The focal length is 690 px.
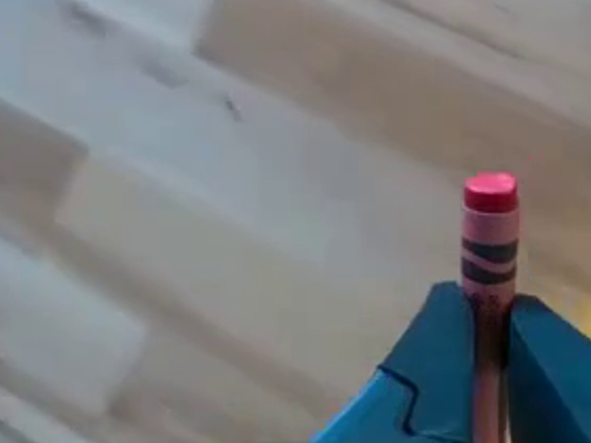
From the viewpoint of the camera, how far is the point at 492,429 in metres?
0.095

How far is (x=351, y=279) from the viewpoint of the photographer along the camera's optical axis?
0.225 metres

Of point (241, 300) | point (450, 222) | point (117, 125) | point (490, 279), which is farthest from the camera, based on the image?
point (117, 125)

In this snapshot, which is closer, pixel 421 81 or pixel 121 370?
pixel 421 81

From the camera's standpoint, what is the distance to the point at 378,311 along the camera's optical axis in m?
0.221

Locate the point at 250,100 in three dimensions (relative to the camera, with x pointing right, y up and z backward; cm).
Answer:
(-1.4, 4.2, -24.1)

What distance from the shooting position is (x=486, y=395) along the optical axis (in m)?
0.094

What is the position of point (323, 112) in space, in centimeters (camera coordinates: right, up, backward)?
(1.0, 3.7, -23.2)

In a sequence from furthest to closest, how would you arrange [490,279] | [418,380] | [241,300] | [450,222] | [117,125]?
[117,125] > [241,300] > [450,222] > [490,279] > [418,380]

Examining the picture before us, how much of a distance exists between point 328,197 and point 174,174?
0.181 feet

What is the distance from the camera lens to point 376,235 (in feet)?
0.732

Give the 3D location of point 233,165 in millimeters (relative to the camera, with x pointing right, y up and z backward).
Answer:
(-20, 19, -241)

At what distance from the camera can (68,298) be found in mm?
256

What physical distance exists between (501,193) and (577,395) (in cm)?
3.4

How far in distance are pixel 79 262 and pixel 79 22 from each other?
0.283 feet

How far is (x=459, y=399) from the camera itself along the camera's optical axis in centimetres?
6.9

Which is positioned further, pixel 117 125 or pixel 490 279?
pixel 117 125

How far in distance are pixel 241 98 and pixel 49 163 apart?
7.3 cm

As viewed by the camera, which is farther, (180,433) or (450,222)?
(180,433)

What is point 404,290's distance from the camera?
0.718ft

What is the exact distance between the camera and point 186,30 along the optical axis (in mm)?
251

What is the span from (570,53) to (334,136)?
3.23 inches

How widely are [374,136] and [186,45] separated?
0.075 m
